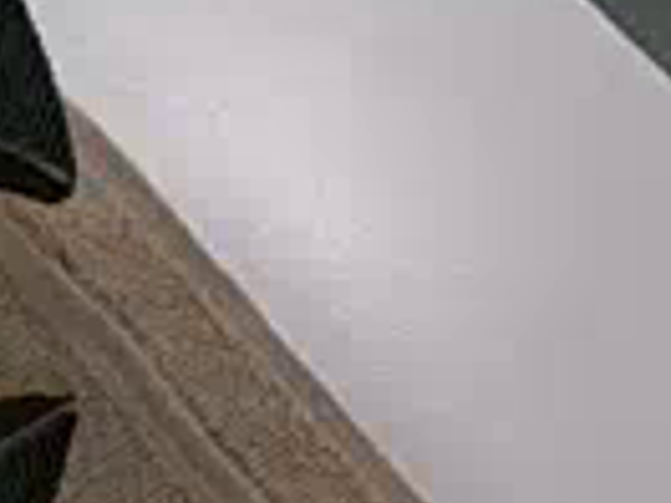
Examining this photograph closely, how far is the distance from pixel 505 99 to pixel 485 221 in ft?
0.13

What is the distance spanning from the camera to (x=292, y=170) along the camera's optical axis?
0.830 feet

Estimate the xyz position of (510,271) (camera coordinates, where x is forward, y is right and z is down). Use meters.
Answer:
(0.254, 0.041, 0.005)

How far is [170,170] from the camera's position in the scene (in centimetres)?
24.5

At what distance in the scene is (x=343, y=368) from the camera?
0.23 m

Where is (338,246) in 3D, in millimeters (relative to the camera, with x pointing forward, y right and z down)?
(246, 1, -1)

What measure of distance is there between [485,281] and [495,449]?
41 millimetres

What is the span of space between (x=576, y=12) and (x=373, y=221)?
9.7 cm

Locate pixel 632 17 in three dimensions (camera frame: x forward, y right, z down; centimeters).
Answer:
(157.0, 43.3, -33.8)

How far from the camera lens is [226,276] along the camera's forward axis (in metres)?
0.23

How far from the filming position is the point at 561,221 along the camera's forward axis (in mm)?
266

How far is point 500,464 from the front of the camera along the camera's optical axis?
0.23m

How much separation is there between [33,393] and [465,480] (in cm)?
8.8

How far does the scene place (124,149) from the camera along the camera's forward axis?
24.4 cm

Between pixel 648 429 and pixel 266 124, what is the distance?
0.11m

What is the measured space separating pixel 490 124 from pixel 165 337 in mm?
105

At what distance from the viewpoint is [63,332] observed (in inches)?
8.31

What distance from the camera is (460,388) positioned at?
0.770ft
